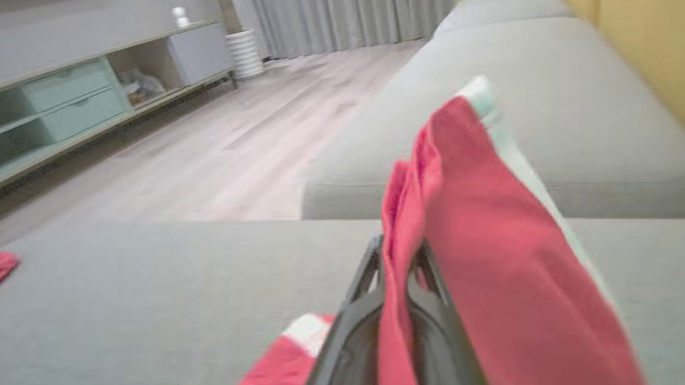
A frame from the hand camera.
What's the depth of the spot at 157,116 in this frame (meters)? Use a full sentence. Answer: From the viewpoint of this photo, the spot at 157,116 is 2.79 m away.
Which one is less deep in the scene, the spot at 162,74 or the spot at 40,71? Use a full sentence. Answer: Between the spot at 162,74 and the spot at 40,71, the lens is nearest to the spot at 40,71.
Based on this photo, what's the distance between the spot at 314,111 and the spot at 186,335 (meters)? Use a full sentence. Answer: Measured in 3D, the distance from the spot at 314,111 to the spot at 186,335 is 1.88 m.
